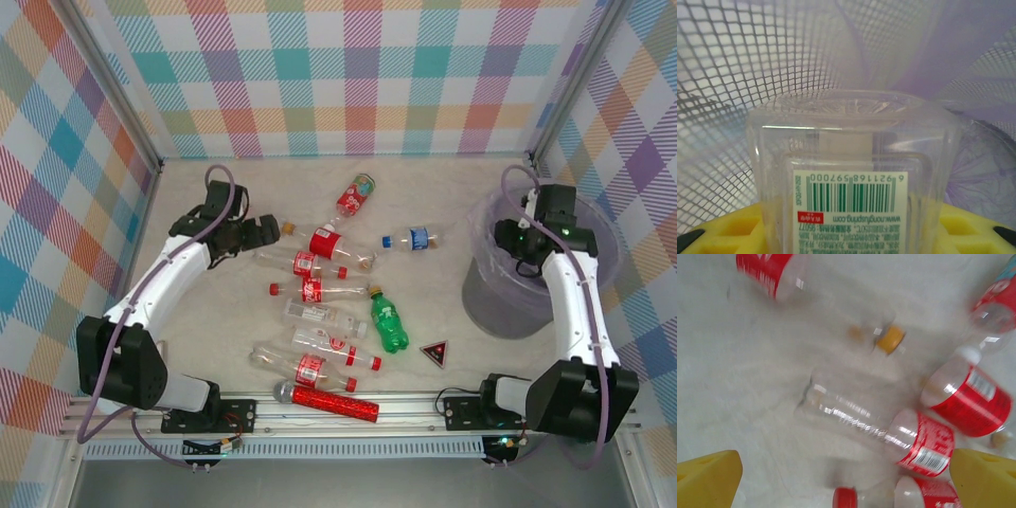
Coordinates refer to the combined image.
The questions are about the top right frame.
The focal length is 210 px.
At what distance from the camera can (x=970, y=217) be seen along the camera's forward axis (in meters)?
0.068

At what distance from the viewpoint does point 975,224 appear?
0.064m

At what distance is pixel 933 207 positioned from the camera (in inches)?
2.95

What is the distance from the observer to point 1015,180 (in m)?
0.228

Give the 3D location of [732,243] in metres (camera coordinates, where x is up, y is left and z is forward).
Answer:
(-0.032, 0.031, 0.057)

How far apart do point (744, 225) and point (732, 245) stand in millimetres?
14

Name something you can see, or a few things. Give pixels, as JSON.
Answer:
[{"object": "clear square bottle", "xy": [852, 159]}]

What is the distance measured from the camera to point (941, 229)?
0.203 feet

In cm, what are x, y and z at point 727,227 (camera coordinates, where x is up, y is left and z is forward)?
(-3.2, 3.8, 6.6)

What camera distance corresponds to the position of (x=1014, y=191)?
0.749 ft

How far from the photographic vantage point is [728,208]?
0.210 meters

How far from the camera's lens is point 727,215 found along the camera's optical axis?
7.2 cm

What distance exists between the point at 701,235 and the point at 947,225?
0.254 ft
